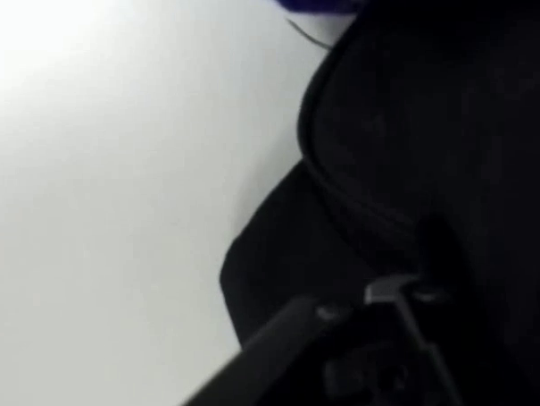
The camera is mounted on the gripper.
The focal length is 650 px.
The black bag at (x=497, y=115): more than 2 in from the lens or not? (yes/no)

yes

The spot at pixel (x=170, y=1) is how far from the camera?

Close to 6.9 in.

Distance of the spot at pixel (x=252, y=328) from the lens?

4.6 in, roughly.

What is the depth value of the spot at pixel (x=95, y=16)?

Maybe 7.0 in.

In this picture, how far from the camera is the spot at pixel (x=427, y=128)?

It's 5.9 in away.

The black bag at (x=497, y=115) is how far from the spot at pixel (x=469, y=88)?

Approximately 0.4 in.

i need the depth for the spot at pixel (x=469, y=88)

5.7 in from the camera.

